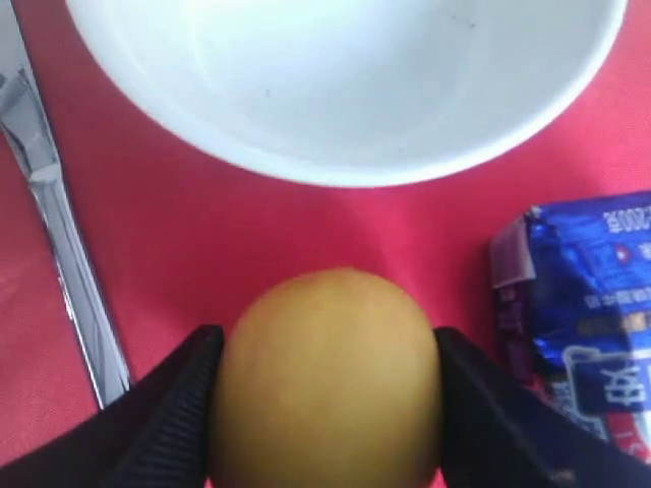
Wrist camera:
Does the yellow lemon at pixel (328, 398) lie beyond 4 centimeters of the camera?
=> Yep
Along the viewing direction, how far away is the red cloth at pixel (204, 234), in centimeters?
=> 15
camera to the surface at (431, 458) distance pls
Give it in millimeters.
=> 68
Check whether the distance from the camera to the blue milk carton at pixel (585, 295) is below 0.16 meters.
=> Yep
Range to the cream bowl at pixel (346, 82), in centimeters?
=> 15
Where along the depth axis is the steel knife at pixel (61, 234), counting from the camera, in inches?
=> 6
